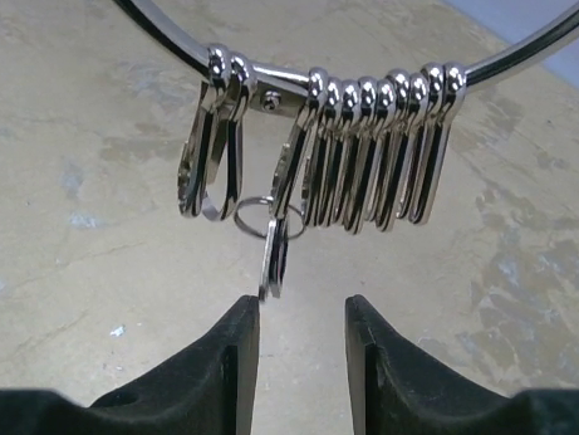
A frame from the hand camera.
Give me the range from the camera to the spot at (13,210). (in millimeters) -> 337 mm, roughly.
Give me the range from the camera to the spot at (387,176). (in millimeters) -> 126 mm, roughly.
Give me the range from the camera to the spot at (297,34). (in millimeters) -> 495 mm, roughly.
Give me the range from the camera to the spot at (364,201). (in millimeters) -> 128 mm, roughly.
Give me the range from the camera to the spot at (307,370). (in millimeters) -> 287 mm, roughly.
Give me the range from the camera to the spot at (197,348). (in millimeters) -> 100 mm, roughly.
